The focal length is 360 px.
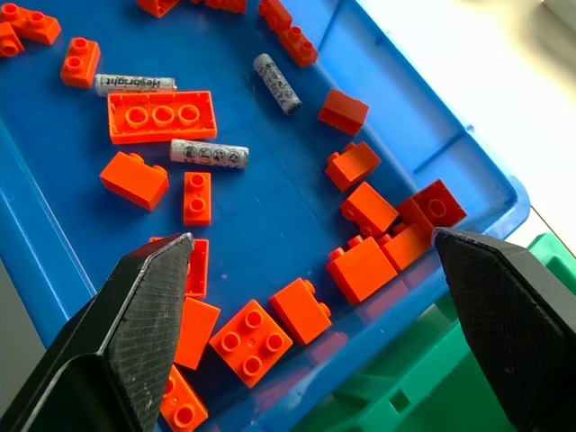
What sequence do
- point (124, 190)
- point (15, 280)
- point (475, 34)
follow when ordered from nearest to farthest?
point (15, 280) < point (124, 190) < point (475, 34)

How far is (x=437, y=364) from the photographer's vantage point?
135 millimetres

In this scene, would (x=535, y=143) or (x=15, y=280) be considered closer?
(x=15, y=280)

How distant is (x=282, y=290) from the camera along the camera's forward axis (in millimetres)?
190

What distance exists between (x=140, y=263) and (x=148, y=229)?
0.132 metres

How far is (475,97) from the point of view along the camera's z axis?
11.85 inches

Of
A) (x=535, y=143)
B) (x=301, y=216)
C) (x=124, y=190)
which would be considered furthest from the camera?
(x=535, y=143)

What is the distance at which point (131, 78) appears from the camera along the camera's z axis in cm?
21.3

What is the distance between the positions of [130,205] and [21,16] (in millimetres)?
140

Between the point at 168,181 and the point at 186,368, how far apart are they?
10.3 cm

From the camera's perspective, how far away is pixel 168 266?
0.083m

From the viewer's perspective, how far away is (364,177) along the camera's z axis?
9.38 inches

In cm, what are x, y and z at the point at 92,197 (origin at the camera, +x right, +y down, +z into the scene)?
(-10.5, -1.0, 19.4)

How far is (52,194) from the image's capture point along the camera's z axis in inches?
7.48

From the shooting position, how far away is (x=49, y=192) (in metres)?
0.190

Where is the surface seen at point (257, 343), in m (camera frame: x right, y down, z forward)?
(-0.013, 0.061, 0.170)

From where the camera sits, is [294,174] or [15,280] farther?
[294,174]

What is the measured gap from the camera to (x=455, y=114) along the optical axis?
20.5 cm

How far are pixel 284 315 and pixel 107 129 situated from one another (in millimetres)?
150

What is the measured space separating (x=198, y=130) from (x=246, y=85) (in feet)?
0.193

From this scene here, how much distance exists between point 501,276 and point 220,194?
0.166 meters

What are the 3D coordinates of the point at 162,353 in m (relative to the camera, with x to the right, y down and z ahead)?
(-0.026, 0.029, 0.076)

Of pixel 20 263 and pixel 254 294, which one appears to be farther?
pixel 254 294
